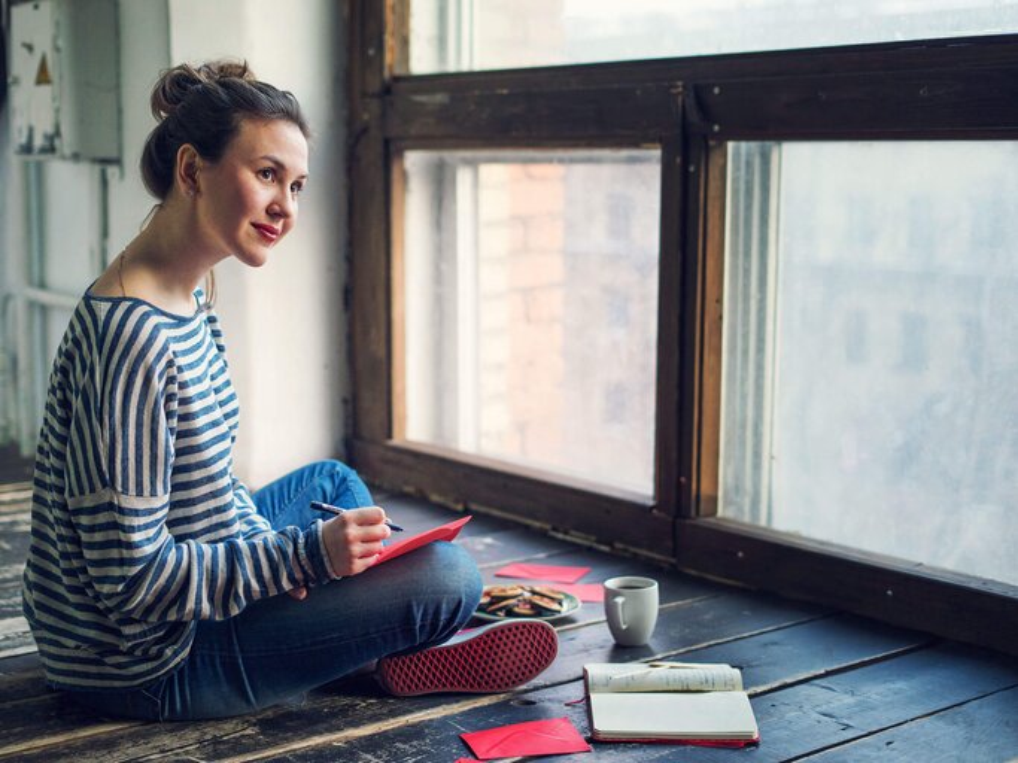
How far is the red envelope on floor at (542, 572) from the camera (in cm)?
289.5
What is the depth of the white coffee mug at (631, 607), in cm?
241.6
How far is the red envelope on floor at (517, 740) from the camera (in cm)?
203.2
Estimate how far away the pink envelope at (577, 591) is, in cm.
277.1
